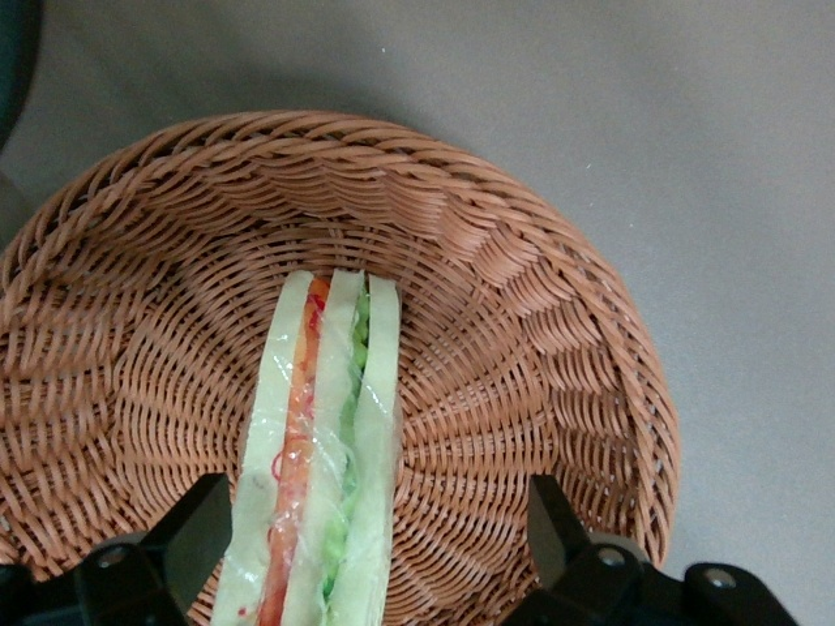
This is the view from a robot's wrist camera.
How far apart sideways are the gripper tips and the sandwich near <318, 457>, and in what direction?
[A] 2.1cm left
[B] 2.1cm right
Answer:
A
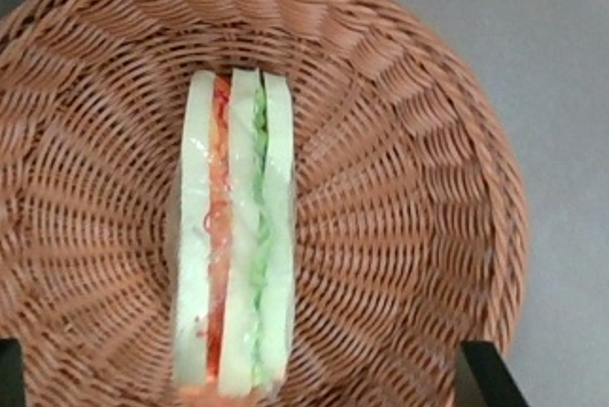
How far apart sideways are the gripper tips and the sandwich, and in what direction?
Answer:
1.4cm left.
